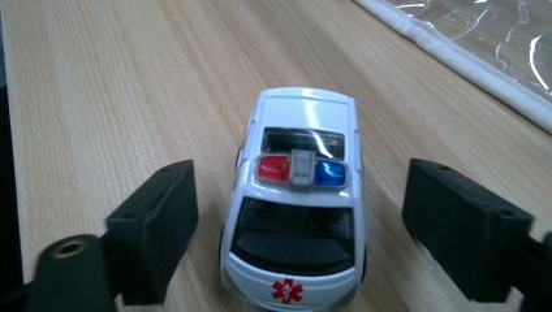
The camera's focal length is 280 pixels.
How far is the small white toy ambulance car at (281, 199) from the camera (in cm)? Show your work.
Real size ≈ 3.3 cm
Edge pixels: (231, 199), (362, 199)
Apparent size = 362 − 231 = 131 px
Distance = focal length × real size / apparent size = 280 × 3.3 / 131 = 7.1 cm
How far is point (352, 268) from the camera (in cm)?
7.2
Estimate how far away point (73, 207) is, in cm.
10.8
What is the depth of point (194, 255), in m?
0.098
